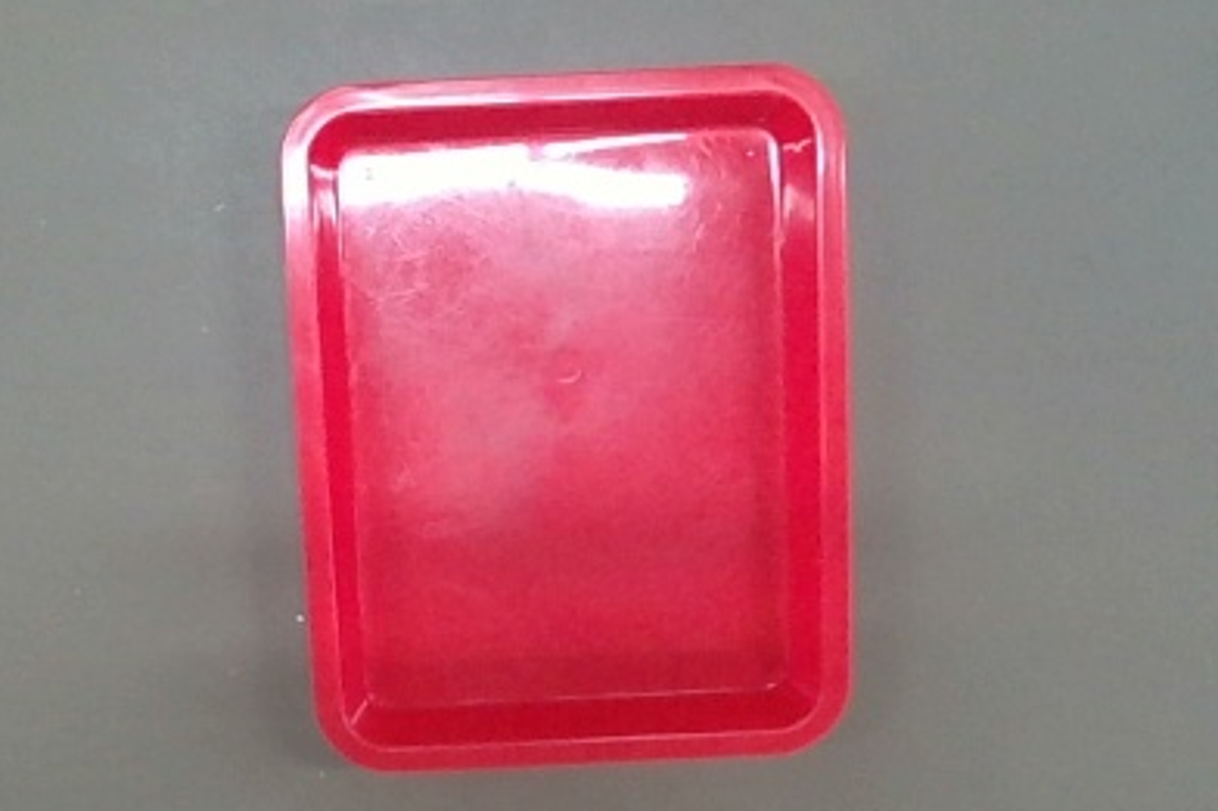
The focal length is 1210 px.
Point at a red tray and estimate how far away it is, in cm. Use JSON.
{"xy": [563, 281], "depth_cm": 59.6}
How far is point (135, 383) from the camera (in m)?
0.60
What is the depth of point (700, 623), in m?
0.62
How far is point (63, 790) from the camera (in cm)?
63.1
